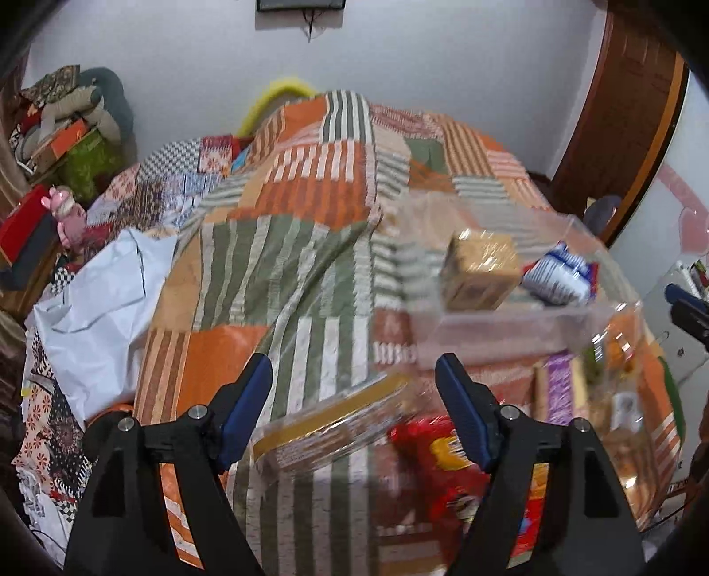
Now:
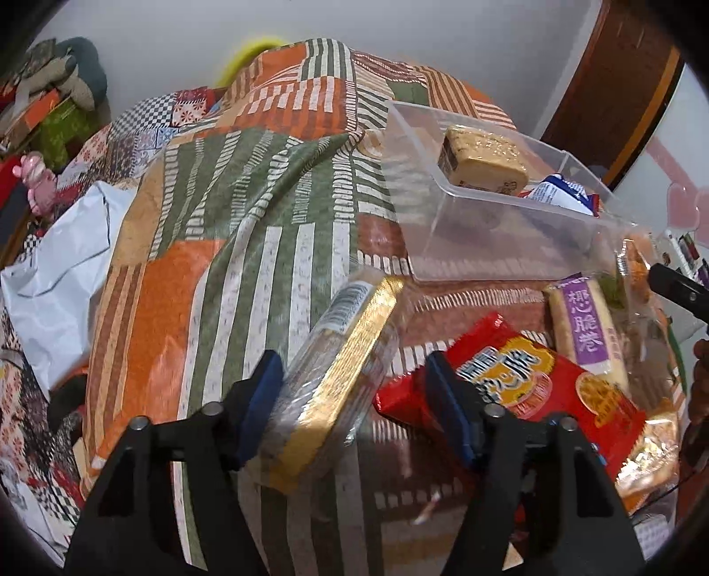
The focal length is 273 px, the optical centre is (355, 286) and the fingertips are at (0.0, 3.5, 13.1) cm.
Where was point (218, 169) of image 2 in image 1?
[253, 258]
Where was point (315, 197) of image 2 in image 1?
[339, 290]
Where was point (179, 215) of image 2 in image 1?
[219, 295]
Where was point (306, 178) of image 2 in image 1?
[330, 270]
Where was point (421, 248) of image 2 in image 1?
[426, 335]
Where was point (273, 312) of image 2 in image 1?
[306, 394]
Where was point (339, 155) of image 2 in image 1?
[359, 243]
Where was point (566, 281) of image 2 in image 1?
[553, 358]
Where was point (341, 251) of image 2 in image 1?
[361, 344]
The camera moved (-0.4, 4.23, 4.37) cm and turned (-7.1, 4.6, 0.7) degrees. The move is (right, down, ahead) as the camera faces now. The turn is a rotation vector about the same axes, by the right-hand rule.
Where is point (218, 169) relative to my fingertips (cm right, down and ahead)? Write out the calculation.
In image 1: (253, 258)
Lens distortion: too large to triangulate
Depth ~ 19.8 cm
Right of the camera ~ -11.8 cm
Down from the camera ~ -10.0 cm
Offset = (right, down, depth) - fingertips = (-11.8, -10.0, 19.8) - (0.0, 3.5, 13.1) = (-11.8, -13.5, 6.7) cm
Between the fingers? no
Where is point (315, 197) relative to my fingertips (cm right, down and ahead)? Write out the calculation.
In image 1: (339, 290)
Lens distortion: too large to triangulate
Depth ~ 20.0 cm
Right of the camera ~ -3.1 cm
Down from the camera ~ -6.8 cm
Offset = (right, down, depth) - fingertips = (-3.1, -6.8, 20.0) - (0.0, 3.5, 13.1) = (-3.1, -10.3, 6.9) cm
Between the fingers? no
